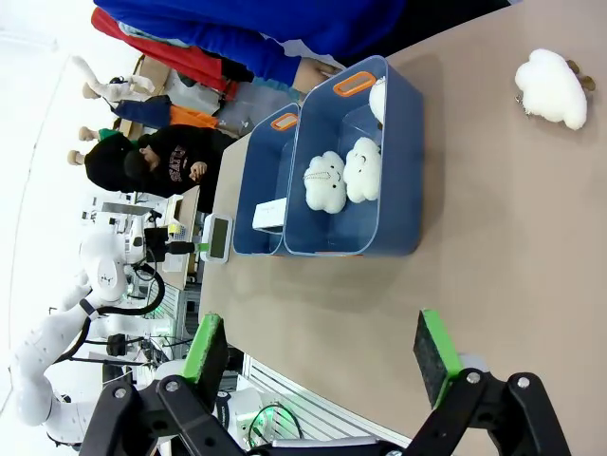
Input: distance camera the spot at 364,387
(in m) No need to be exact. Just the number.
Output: 0.47
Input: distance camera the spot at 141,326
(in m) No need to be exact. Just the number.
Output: 1.76
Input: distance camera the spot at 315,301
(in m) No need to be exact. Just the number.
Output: 0.60
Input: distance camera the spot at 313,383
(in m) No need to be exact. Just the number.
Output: 0.56
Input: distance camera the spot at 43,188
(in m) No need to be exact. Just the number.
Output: 3.90
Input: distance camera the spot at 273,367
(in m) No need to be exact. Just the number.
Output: 0.67
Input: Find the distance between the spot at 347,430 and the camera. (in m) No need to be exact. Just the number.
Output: 0.68
